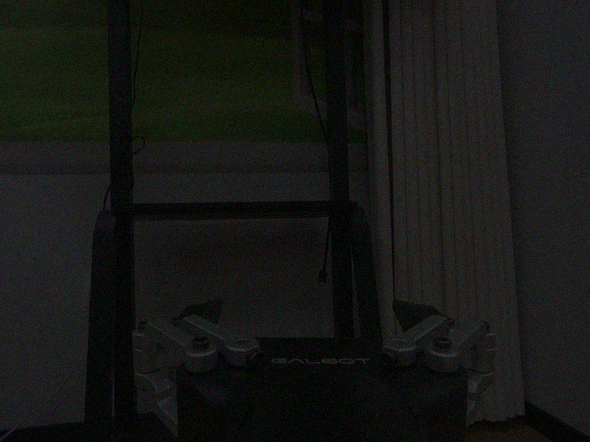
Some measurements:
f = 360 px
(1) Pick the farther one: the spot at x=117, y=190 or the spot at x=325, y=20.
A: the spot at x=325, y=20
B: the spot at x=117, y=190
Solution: A
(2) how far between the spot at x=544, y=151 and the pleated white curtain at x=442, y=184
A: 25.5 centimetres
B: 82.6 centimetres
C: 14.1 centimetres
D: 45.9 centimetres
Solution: A
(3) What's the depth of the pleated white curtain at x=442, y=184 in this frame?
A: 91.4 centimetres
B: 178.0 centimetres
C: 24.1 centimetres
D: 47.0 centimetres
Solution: A
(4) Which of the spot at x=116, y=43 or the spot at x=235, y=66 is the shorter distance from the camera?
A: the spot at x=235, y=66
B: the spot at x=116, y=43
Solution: B
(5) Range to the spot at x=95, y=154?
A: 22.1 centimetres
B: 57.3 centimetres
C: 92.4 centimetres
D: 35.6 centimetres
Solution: C
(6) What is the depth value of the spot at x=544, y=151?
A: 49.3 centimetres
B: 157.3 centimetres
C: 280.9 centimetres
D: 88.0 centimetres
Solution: D
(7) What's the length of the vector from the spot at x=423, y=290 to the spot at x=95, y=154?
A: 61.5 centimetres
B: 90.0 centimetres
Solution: B
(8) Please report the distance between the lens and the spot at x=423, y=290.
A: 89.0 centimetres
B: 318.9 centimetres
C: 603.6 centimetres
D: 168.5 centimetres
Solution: A
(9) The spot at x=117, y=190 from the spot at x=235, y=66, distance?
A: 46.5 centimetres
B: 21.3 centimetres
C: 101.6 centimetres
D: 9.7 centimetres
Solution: A
